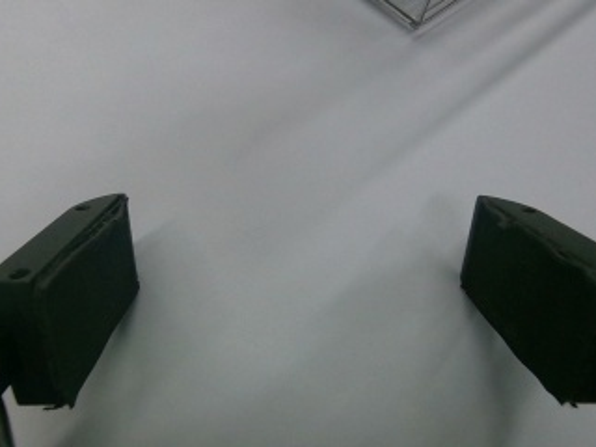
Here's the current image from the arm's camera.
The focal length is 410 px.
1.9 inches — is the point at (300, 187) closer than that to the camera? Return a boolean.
false
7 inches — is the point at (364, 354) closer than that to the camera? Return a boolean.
true
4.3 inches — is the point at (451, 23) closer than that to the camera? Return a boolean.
false
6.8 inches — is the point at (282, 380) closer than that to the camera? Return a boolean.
true
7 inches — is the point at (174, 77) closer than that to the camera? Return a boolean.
true
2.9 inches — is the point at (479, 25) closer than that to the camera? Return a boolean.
false
